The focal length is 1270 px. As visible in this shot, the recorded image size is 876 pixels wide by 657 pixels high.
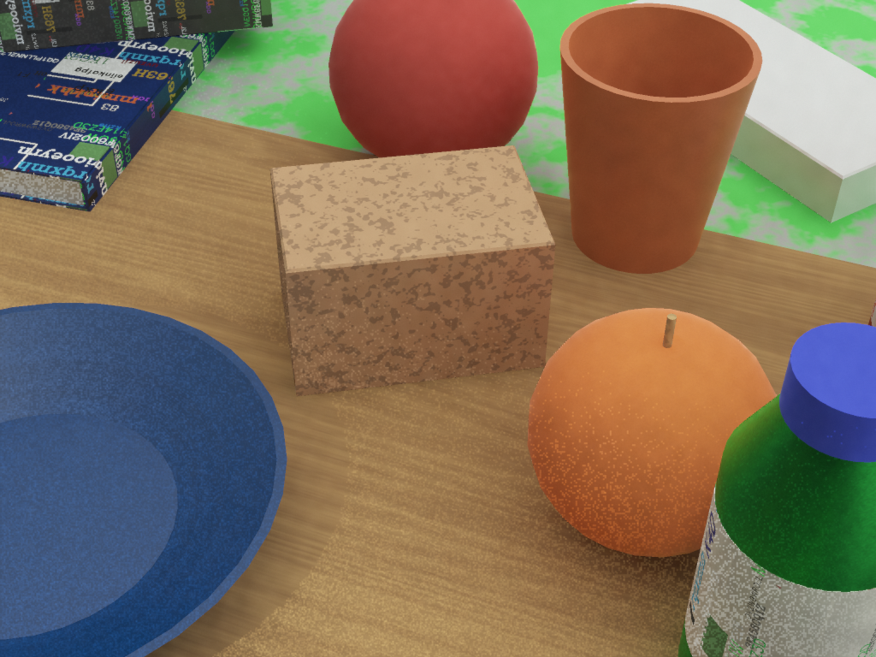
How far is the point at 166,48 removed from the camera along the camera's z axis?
567 mm

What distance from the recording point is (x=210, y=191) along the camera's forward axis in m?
0.510

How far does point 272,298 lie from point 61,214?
101 mm

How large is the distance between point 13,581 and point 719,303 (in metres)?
0.257

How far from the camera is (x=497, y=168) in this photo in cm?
42.9

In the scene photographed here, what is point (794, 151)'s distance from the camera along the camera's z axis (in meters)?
0.503

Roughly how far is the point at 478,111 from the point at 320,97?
4.57 inches

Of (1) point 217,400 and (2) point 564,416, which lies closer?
(2) point 564,416

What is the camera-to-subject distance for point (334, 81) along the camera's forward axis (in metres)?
0.494

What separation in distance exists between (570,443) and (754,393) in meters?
0.052

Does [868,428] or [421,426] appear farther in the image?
[421,426]

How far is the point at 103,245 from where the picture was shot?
483 millimetres

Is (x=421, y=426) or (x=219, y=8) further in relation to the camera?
(x=219, y=8)

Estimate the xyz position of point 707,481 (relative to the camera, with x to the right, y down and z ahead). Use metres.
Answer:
(0.070, 0.040, 0.333)

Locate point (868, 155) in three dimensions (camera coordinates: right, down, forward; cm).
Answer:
(16.8, -6.8, 49.7)

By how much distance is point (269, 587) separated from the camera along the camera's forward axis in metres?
0.363

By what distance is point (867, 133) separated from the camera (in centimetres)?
50.9
